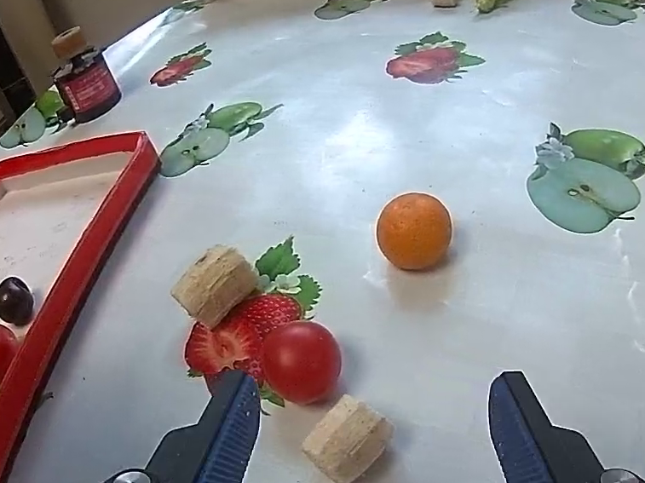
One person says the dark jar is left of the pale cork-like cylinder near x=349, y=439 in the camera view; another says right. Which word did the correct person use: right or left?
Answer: left
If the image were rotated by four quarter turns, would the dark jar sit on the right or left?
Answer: left
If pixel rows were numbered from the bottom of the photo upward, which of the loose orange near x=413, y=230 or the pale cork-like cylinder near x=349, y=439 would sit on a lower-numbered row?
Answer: the pale cork-like cylinder
